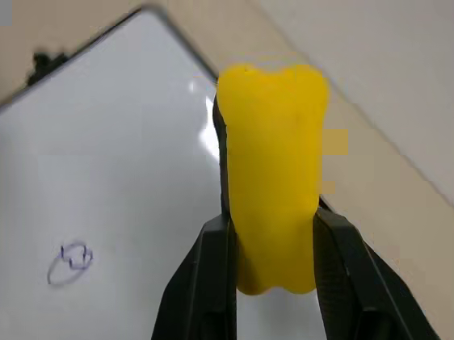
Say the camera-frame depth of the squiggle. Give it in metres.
0.185
